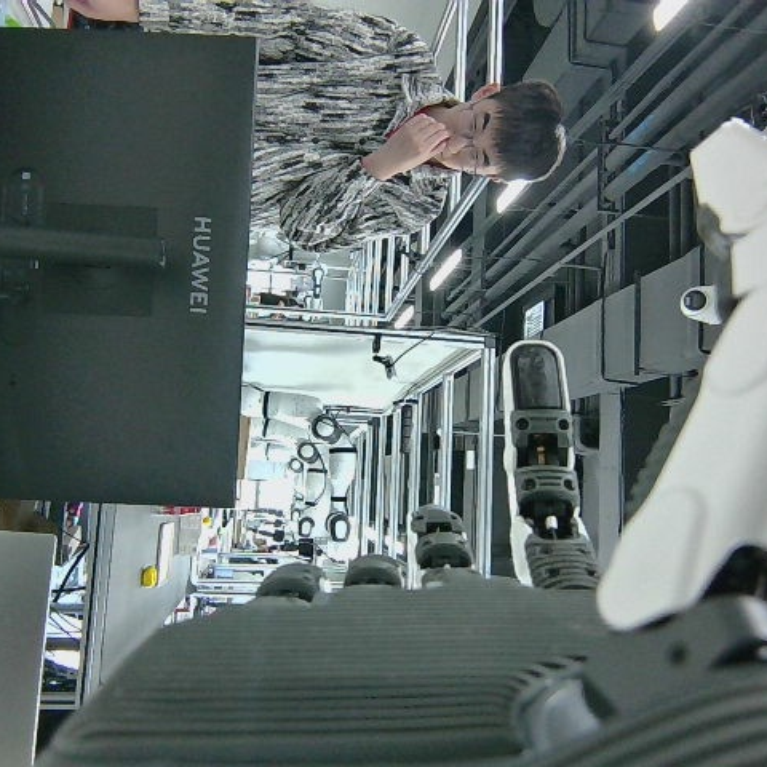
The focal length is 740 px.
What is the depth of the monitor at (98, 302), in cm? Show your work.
Physical span ~ 52.4 cm
Edges: (89, 500), (111, 33)
Apparent span = sqrt((111 - 89)**2 + (500 - 33)**2) = 468 px
Depth = focal length * physical span / apparent span = 740 * 52.4 / 468 = 82.9 cm
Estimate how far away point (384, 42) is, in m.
1.74
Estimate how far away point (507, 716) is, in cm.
9.4
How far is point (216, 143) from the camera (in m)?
0.83
